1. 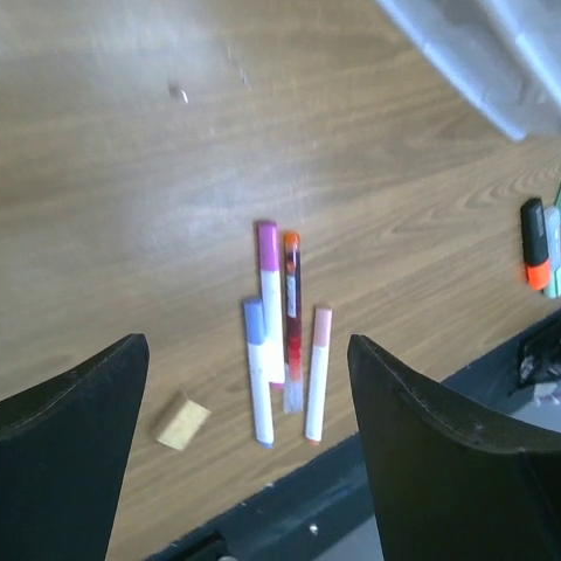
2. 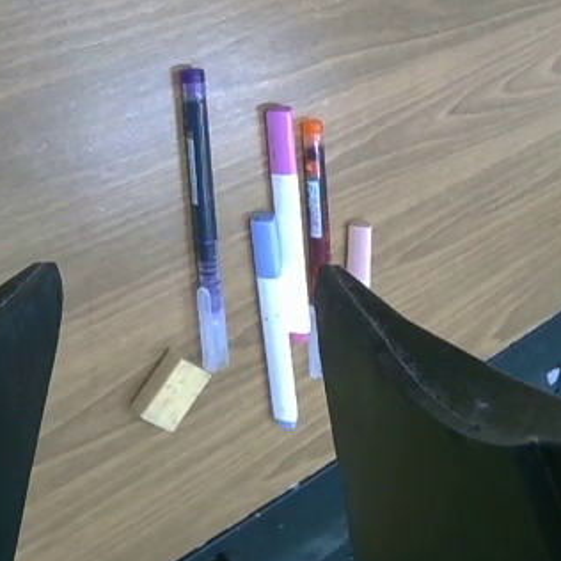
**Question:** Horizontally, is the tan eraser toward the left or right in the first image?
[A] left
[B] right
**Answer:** A

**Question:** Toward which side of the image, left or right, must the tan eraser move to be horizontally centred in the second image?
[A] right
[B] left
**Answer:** A

